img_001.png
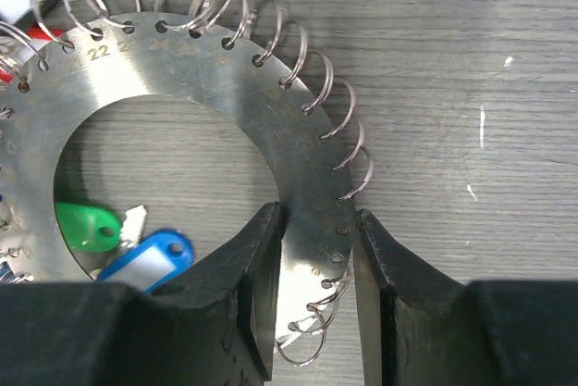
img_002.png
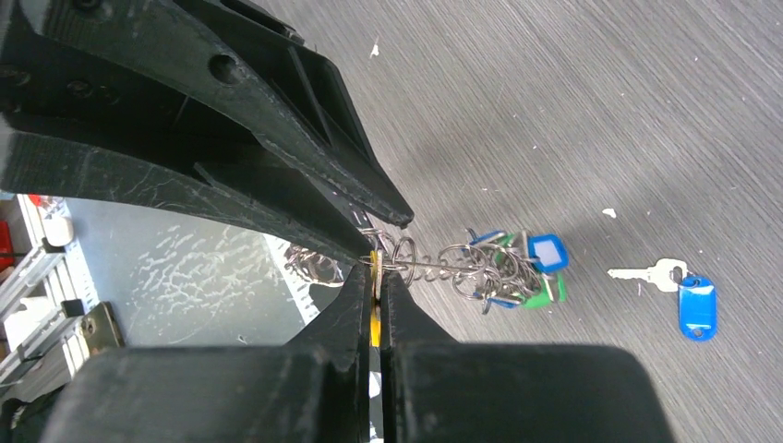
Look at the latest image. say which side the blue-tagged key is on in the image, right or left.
right
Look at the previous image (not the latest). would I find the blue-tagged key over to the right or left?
left
